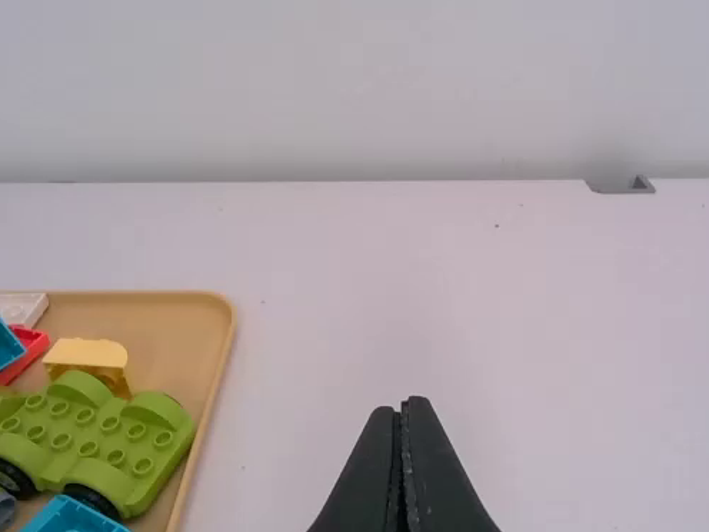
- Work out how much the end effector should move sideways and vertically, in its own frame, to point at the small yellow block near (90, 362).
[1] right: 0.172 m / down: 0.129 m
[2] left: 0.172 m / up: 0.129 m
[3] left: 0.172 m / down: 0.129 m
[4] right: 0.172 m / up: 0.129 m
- 3
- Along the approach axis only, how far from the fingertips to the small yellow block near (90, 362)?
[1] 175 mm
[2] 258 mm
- 1
